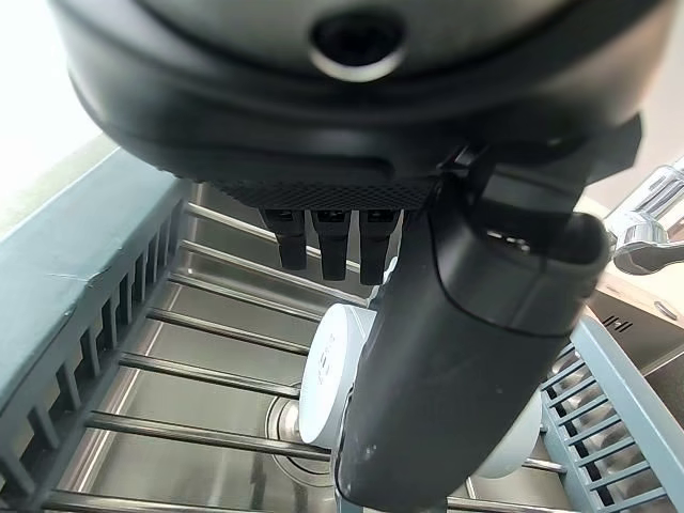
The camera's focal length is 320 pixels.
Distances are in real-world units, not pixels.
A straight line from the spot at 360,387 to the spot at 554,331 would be 4.9 centimetres long.
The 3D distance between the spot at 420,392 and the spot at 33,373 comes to 10.9 centimetres.
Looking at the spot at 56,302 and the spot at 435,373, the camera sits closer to the spot at 435,373.
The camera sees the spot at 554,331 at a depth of 6.2 centimetres.
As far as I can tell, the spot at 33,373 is 9.1 centimetres from the camera.
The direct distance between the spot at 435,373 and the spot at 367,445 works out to 3.3 centimetres.
